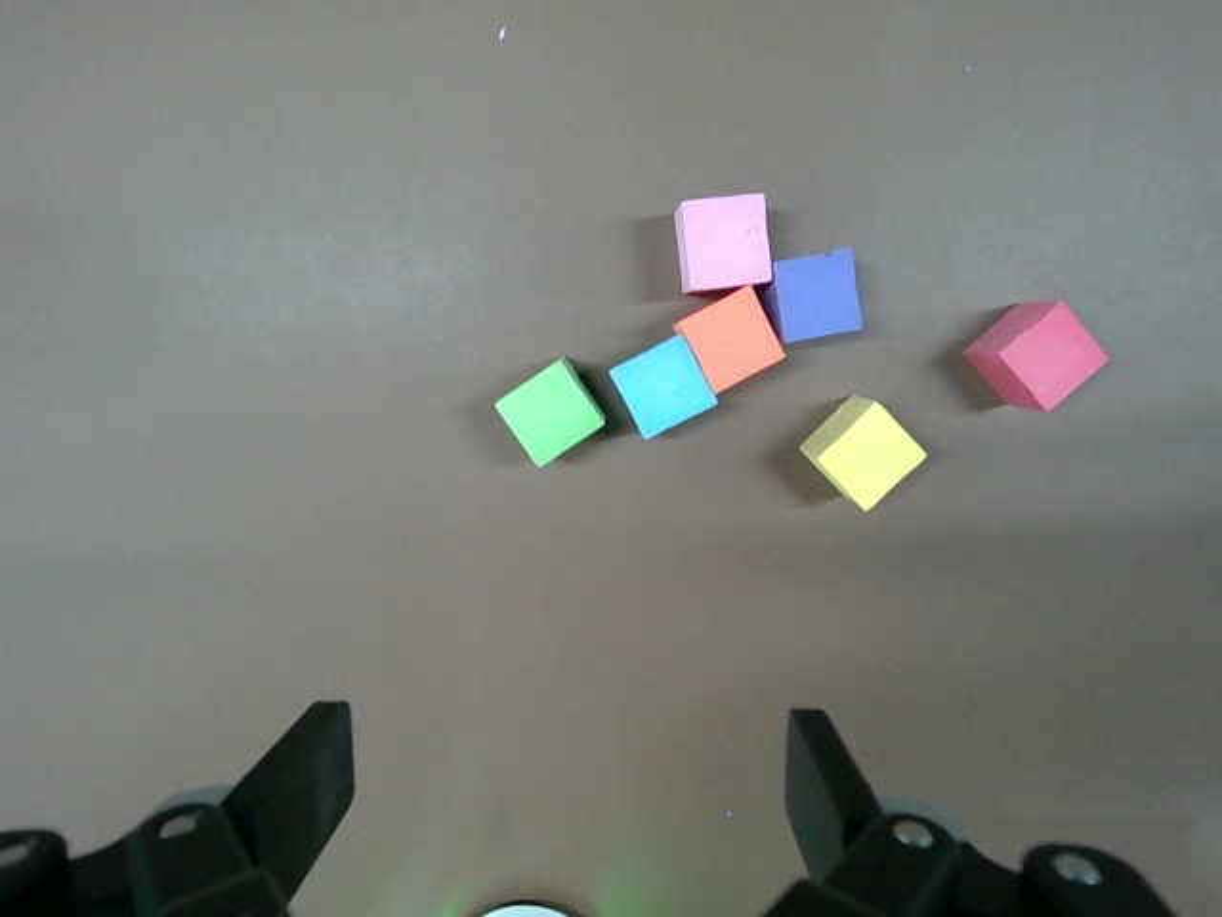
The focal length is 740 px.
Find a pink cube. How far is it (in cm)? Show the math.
Pixel: (1037, 354)
Edges: (1004, 316), (1070, 393)
Apparent size = √((1070 - 1004)² + (393 - 316)²) = 101 px
Physical size ≈ 7.9 cm
Distance = focal length · physical size / apparent size = 740 · 7.9 / 101 = 57.9 cm
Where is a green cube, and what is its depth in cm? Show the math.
Pixel: (548, 411)
Edges: (517, 435), (585, 390)
Apparent size = √((585 - 517)² + (435 - 390)²) = 82 px
Physical size ≈ 6.2 cm
Distance = focal length · physical size / apparent size = 740 · 6.2 / 82 = 56.0 cm
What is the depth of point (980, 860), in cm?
10.5
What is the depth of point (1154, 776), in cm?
66.8
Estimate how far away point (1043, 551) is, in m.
0.634
